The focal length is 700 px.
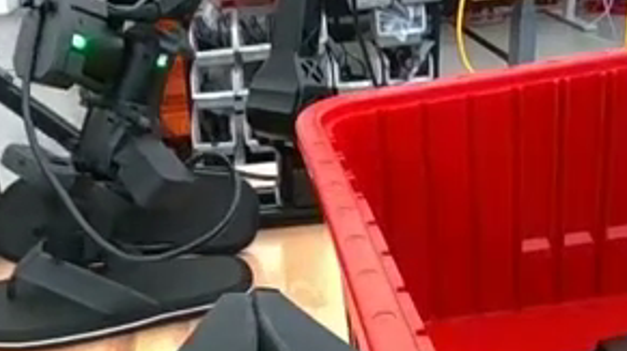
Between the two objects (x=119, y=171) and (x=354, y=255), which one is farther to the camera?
(x=119, y=171)

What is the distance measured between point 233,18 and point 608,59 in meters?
1.898

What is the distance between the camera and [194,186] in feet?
2.418

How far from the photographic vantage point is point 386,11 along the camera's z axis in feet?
7.683

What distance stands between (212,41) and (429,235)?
1961mm

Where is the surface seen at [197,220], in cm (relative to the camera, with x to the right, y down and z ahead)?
(-12.3, 4.7, 72.0)

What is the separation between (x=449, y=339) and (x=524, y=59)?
2360mm

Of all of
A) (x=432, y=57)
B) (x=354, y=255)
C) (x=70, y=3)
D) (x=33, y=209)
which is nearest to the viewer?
(x=354, y=255)

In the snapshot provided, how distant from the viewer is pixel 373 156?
20.83 inches

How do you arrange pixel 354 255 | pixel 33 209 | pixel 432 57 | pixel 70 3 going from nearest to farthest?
1. pixel 354 255
2. pixel 70 3
3. pixel 33 209
4. pixel 432 57

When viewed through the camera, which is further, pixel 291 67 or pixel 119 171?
pixel 291 67

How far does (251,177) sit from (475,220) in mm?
355

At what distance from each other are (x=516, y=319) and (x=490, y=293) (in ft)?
0.092

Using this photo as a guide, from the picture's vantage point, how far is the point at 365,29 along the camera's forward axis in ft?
7.930

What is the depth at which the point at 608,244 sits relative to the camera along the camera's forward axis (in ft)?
1.931

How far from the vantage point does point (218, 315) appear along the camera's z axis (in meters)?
0.093

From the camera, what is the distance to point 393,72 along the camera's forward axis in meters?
2.453

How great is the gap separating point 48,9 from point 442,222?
343mm

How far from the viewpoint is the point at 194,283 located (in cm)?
65.1

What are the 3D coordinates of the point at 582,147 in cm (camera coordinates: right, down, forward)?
(19.0, -1.9, 55.1)

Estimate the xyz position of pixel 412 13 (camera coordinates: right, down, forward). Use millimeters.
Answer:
(302, -516, 2354)

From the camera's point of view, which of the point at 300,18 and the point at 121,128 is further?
the point at 300,18

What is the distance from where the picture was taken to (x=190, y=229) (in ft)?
2.349
